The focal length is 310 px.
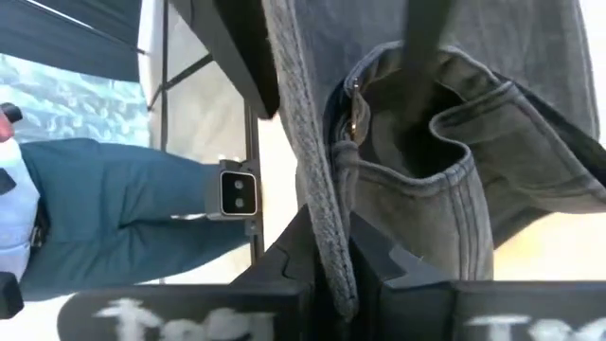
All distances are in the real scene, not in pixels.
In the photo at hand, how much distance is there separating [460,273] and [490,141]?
0.062 metres

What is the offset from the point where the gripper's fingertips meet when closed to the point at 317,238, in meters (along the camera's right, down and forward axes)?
(-0.007, -0.003, -0.038)

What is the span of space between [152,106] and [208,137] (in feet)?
2.675

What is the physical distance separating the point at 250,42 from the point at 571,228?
0.672 ft

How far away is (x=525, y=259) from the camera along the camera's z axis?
187 mm

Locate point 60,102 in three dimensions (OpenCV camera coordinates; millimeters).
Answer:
(-1447, -410, 1827)

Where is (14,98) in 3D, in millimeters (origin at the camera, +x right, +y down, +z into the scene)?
(-1552, -391, 1650)

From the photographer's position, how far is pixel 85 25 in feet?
6.738

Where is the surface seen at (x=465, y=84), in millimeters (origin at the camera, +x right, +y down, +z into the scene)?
(69, -36, 128)

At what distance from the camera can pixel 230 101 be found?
1751 millimetres

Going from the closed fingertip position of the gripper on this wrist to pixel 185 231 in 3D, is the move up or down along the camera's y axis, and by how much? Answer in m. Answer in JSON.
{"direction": "down", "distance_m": 0.157}

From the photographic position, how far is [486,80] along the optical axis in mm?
124

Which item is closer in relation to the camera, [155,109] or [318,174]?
[318,174]

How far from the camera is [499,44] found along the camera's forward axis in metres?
0.182

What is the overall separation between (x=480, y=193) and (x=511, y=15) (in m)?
0.129

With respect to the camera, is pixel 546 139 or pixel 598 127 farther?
pixel 598 127

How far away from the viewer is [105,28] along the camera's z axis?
2175 mm

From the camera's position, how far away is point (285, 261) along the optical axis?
66 millimetres

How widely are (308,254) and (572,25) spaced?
213mm

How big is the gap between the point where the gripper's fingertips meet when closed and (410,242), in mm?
36

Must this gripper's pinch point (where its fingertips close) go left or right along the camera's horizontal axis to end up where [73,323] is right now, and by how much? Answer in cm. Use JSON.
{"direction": "left", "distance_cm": 3.6}

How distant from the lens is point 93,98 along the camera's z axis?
199.4 cm

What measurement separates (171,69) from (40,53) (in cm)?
73.7

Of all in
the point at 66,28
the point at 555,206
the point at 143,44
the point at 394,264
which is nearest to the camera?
the point at 394,264

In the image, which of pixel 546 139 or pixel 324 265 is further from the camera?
pixel 546 139

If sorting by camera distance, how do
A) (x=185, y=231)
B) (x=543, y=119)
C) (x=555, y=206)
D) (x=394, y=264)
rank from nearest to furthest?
(x=394, y=264)
(x=543, y=119)
(x=555, y=206)
(x=185, y=231)

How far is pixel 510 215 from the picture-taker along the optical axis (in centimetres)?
18.4
